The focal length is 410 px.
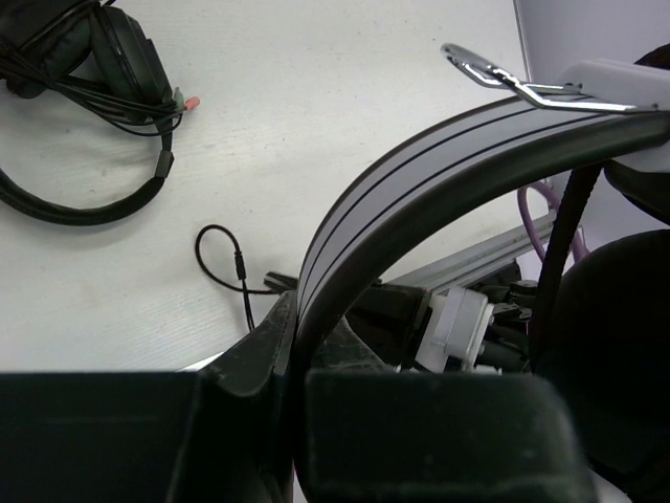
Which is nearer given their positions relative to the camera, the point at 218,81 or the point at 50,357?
the point at 50,357

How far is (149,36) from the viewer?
392 millimetres

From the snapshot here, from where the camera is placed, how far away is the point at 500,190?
0.248 ft

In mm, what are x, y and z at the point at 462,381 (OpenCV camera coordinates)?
(11, 11, 34)

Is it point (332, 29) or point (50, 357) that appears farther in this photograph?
point (332, 29)

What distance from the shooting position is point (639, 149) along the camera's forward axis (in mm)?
74

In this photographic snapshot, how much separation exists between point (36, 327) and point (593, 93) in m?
0.422

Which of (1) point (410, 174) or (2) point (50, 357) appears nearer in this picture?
(1) point (410, 174)

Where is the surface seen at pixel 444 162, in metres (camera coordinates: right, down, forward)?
(0.025, -0.019, 0.086)

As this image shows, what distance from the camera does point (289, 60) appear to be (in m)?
0.465

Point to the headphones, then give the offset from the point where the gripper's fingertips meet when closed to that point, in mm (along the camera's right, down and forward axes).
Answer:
(418, 178), offset (25, -33, -61)

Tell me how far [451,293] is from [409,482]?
0.244 metres

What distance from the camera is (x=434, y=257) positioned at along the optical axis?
0.583 metres

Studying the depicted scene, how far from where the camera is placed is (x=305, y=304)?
0.328 feet

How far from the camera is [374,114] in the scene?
1.720ft

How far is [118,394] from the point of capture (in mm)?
34

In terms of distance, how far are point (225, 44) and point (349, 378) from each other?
47.0cm

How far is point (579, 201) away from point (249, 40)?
405mm
